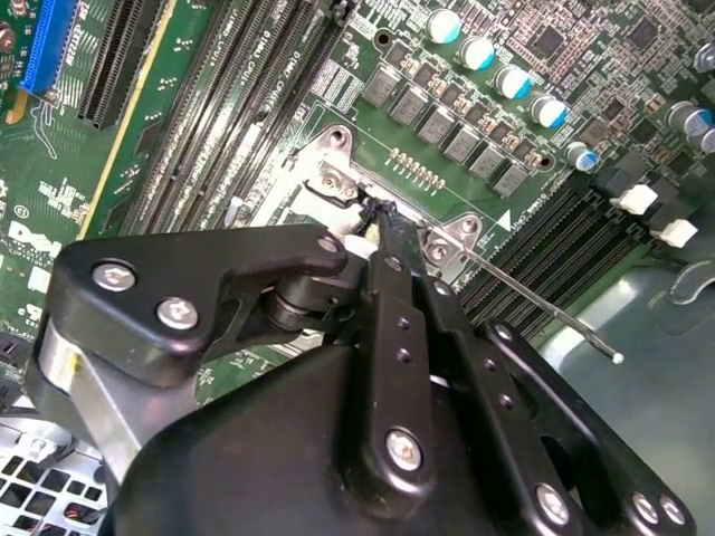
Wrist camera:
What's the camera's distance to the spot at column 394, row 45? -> around 13.0 centimetres
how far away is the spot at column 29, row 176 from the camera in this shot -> around 15.4 centimetres
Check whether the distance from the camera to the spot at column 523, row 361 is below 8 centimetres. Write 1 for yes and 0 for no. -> 0
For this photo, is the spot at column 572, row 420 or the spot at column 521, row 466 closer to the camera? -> the spot at column 521, row 466
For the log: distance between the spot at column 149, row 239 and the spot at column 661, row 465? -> around 15.2 centimetres
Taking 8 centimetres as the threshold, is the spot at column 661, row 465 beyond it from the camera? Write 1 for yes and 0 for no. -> 1
